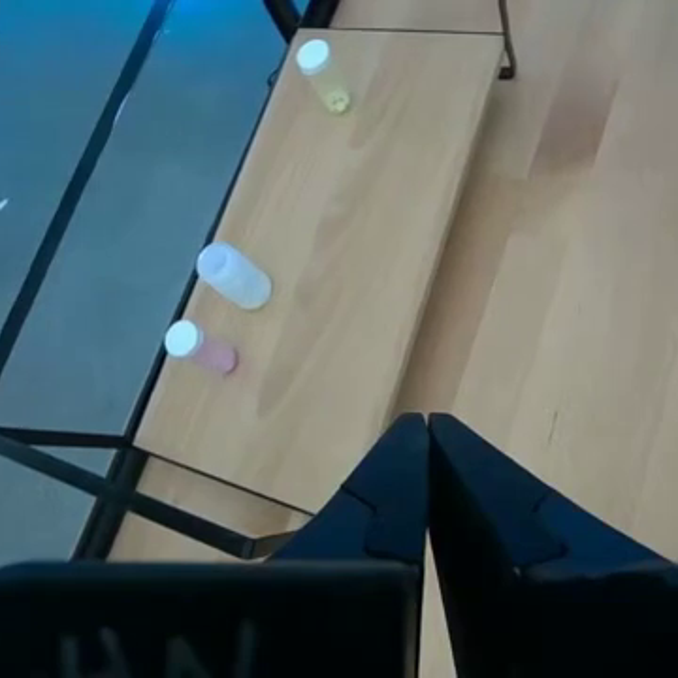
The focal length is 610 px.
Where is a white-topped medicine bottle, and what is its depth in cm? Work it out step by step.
Pixel: (313, 57)
Opposite edges: (308, 43), (338, 114)
Apparent size = √((338 − 308)² + (114 − 43)²) = 77 px
Real size ≈ 6.5 cm
Depth = focal length × real size / apparent size = 610 × 6.5 / 77 = 51.5 cm
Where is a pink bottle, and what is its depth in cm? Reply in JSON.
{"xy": [196, 347], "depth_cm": 43.5}
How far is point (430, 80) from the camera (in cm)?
50.4
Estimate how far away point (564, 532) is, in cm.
6.5
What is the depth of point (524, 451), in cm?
44.3
